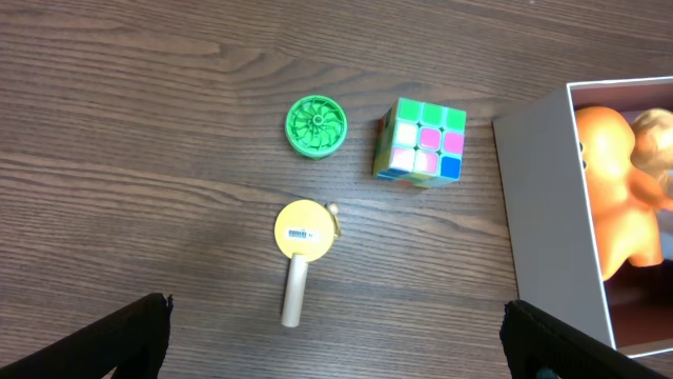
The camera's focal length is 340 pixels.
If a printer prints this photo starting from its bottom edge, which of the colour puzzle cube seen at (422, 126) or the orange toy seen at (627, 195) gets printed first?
the orange toy
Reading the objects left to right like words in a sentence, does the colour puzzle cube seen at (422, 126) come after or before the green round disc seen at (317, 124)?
after
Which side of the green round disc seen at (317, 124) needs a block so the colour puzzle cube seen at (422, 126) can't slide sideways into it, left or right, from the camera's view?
right
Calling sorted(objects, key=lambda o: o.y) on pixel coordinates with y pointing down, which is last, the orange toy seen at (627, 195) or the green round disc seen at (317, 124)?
the orange toy
